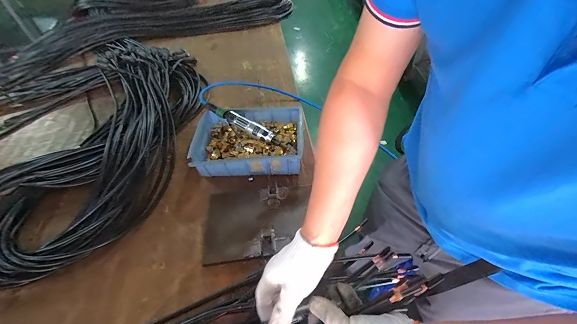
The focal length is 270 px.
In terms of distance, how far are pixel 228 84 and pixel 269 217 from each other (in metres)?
0.540

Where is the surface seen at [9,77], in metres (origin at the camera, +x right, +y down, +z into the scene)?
(-1.155, -0.350, 1.126)

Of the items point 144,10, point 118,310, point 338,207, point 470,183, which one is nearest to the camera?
point 470,183

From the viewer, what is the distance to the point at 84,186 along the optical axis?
28.45 inches

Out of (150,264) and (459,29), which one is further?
(150,264)

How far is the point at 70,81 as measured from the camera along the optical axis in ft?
3.561

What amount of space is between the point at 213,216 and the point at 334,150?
1.322 feet

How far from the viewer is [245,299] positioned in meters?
0.500

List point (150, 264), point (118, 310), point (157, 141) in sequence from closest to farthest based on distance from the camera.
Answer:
1. point (118, 310)
2. point (150, 264)
3. point (157, 141)

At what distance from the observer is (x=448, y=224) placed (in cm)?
38.5

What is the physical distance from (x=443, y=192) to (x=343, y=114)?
165 millimetres

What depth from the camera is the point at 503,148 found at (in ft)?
0.749

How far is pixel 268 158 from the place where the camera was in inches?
27.19

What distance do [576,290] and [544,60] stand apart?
0.351 m

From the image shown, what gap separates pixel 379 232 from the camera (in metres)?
0.668

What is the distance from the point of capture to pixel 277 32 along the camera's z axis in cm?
131.7

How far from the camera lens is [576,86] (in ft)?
0.573

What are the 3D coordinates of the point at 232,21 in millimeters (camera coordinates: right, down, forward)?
(-289, -728, 1413)

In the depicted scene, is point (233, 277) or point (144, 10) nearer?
point (233, 277)

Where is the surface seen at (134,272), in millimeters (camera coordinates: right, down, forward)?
(-334, 241, 591)

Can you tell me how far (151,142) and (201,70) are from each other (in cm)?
48.4

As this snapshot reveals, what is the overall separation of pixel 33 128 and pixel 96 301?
757 millimetres
